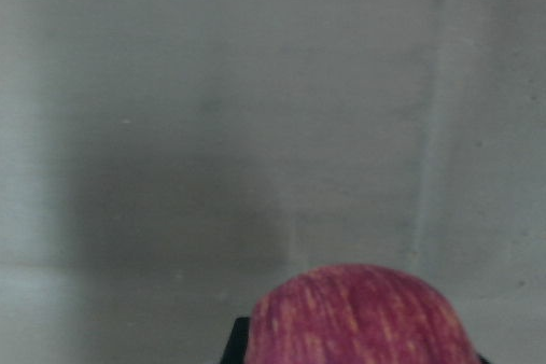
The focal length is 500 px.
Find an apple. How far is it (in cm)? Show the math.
Location: (361, 354)
Edge pixels: (247, 353), (475, 353)
Apparent span = 475 - 247 = 228 px
Real span ~ 5.3 cm
Distance = focal length * real span / apparent span = 500 * 5.3 / 228 = 11.6 cm
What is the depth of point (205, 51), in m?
0.171
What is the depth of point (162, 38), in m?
0.170
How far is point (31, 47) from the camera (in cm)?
17.0
